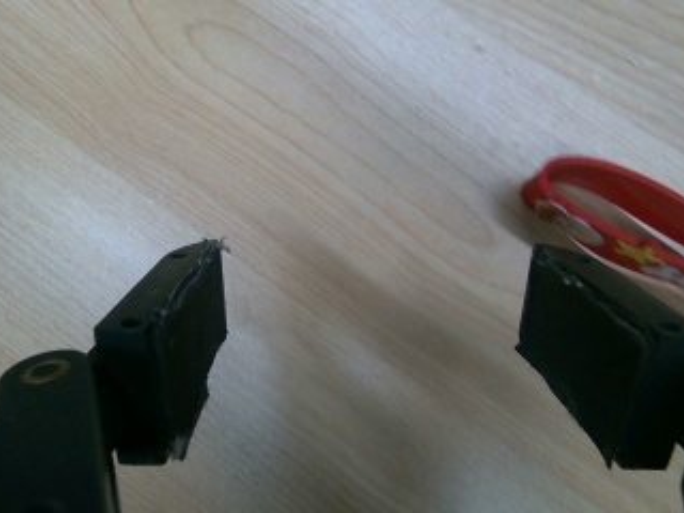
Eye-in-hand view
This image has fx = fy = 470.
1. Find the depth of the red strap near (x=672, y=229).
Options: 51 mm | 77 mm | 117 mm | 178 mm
117 mm
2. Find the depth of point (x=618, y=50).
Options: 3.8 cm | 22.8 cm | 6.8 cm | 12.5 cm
12.5 cm
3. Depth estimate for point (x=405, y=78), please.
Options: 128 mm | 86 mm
128 mm
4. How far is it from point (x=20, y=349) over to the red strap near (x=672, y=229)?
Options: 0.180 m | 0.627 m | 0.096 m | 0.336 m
0.180 m
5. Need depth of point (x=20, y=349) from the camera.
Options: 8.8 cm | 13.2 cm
13.2 cm
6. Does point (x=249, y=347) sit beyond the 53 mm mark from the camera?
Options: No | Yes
Yes
